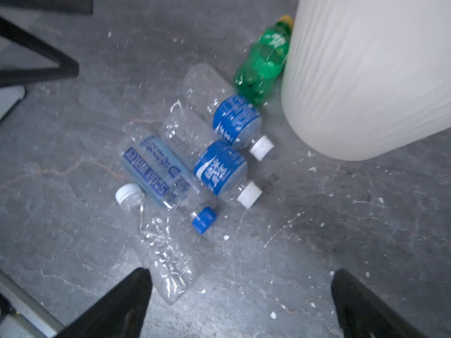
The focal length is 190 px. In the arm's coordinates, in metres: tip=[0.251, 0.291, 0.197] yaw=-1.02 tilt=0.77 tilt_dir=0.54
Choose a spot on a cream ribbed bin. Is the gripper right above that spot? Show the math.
Cream ribbed bin: pixel (393, 73)
Where the gripper would land: (238, 247)
Gap right in the picture ≈ 0.114 m
Gap up in the picture ≈ 0.125 m
Picture right, in the arm's axes = (cos(yaw), sin(yaw)) = (cos(-1.02), sin(-1.02)) = (0.523, -0.852)
Picture up, in the arm's axes = (-sin(yaw), cos(yaw)) = (0.852, 0.523)
Move = gap right * picture right + gap up * picture up = 0.114 * (0.523, -0.852) + 0.125 * (0.852, 0.523) = (0.166, -0.032) m
New position = tip + move = (0.251, 0.291) + (0.166, -0.032) = (0.417, 0.259) m
Length of the move = sqrt(0.166^2 + (-0.032)^2) = 0.169 m
Lined up (within 0.02 m)? 0.169 >= 0.02, so no
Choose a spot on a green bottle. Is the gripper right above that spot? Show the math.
Green bottle: pixel (263, 61)
Where the gripper would land: (238, 247)
Gap right in the picture ≈ 0.038 m
Gap up in the picture ≈ 0.253 m
Picture right, in the arm's axes = (cos(yaw), sin(yaw)) = (cos(-1.02), sin(-1.02)) = (0.523, -0.852)
Picture up, in the arm's axes = (-sin(yaw), cos(yaw)) = (0.852, 0.523)
Move = gap right * picture right + gap up * picture up = 0.038 * (0.523, -0.852) + 0.253 * (0.852, 0.523) = (0.235, 0.100) m
New position = tip + move = (0.251, 0.291) + (0.235, 0.100) = (0.486, 0.391) m
Length of the move = sqrt(0.235^2 + 0.100^2) = 0.255 m
Lined up (within 0.02 m)? 0.255 >= 0.02, so no
